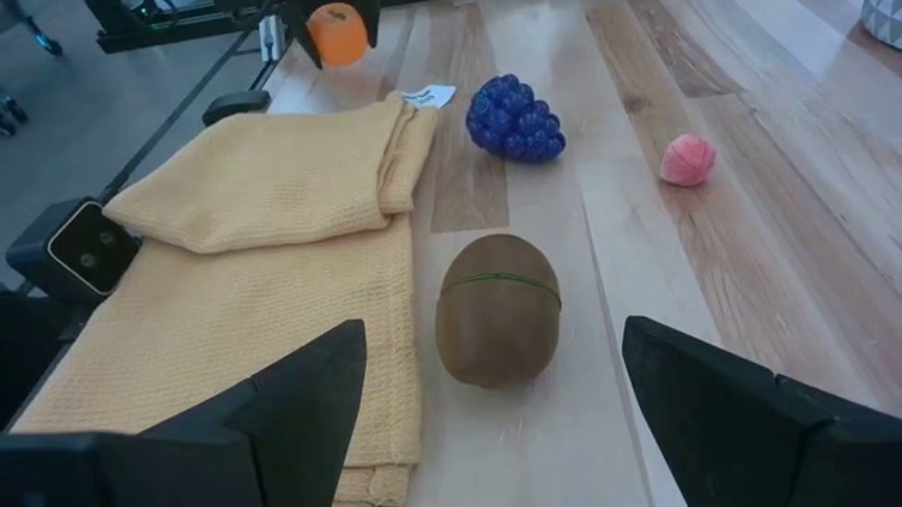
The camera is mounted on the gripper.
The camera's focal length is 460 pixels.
What is the fingertip distance to the brown kiwi?
=> ~2.5 in
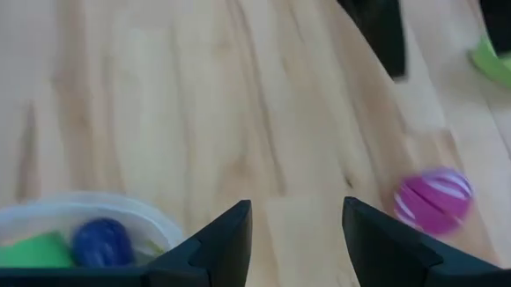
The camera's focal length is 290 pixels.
What is the fingertip distance to the container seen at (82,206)?
=> ~5.7 in
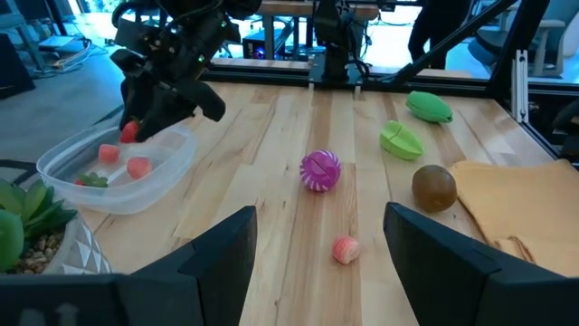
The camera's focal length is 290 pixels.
What is the fingertip distance to the strawberry seen at (130,133)?
=> ~14.2 in
